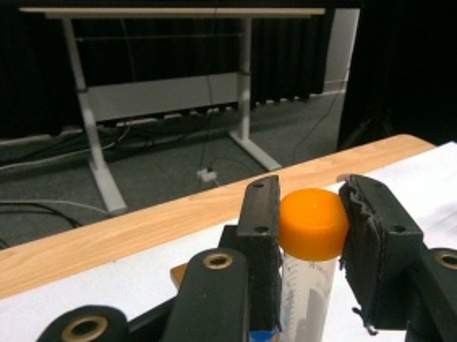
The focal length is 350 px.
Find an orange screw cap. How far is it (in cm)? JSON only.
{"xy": [311, 224], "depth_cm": 8.6}
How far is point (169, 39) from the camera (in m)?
1.834
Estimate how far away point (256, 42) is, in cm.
222.5
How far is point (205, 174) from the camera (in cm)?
165.0
